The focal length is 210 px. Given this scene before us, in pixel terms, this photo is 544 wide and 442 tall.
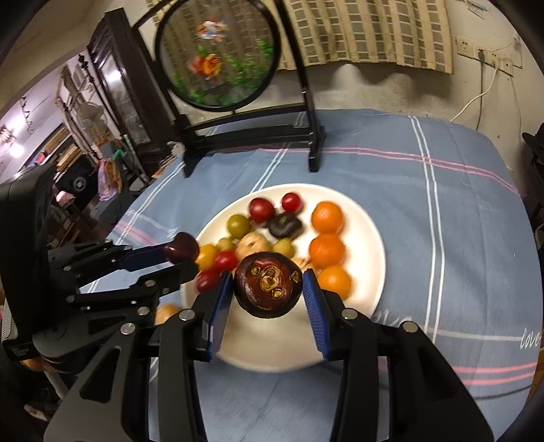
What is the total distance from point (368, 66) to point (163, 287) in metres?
1.034

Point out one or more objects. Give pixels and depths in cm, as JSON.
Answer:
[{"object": "mangosteen", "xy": [268, 289], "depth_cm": 11.2}]

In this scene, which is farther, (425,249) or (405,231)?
(405,231)

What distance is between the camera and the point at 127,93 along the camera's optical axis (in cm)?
106.6

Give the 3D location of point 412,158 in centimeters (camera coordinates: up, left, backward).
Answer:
(11.4, -25.6, -29.7)

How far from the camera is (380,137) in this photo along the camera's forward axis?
362 mm

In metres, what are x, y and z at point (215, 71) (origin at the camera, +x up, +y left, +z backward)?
(0.310, 0.111, -0.339)

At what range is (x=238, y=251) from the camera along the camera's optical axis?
26.6 centimetres

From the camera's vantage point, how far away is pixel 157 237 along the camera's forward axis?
0.385m

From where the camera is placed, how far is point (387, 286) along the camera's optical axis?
0.203 meters

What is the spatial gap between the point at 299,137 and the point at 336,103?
27.17 inches

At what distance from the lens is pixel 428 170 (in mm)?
270

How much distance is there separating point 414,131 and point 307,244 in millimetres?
353

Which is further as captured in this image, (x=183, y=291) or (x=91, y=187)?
(x=91, y=187)

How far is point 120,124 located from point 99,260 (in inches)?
77.90

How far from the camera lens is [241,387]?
7.05 inches

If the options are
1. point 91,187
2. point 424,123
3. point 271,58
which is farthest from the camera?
point 91,187

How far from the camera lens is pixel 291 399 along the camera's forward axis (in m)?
0.157
